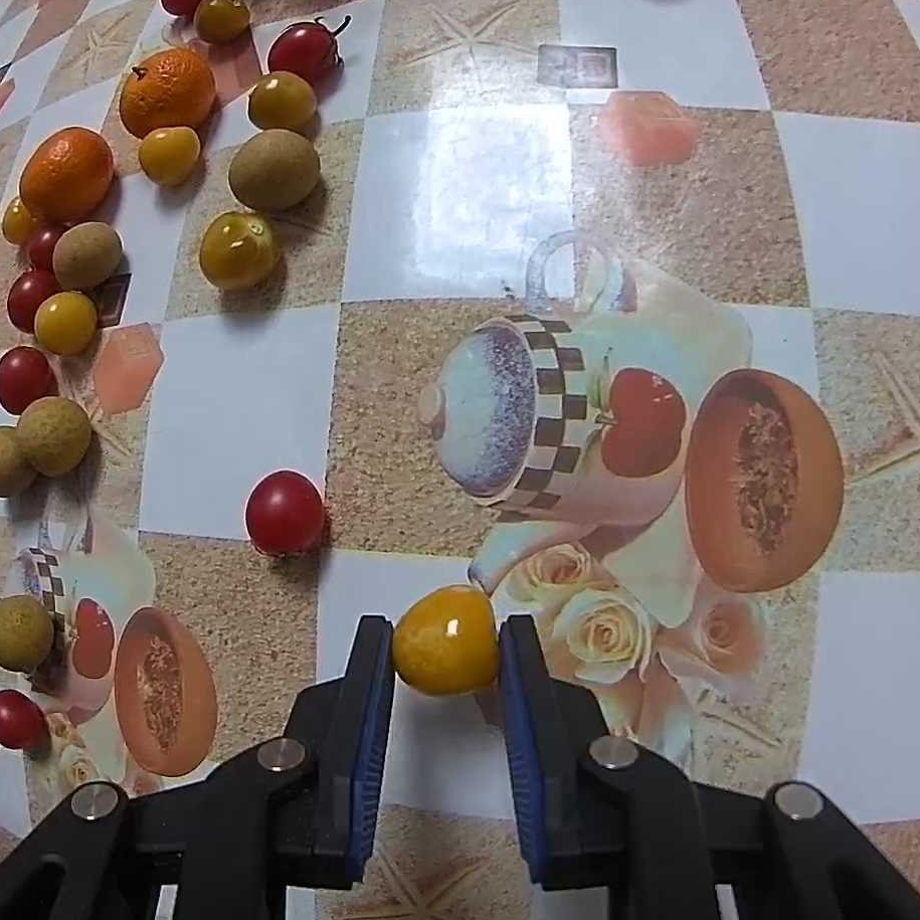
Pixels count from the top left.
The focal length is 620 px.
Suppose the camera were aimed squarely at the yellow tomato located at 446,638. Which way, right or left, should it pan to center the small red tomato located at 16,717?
Left
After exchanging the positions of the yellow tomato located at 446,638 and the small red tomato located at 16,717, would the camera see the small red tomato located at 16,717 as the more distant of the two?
No
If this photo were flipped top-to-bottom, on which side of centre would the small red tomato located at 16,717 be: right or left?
Left
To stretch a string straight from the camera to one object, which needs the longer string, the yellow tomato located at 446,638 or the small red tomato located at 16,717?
The small red tomato
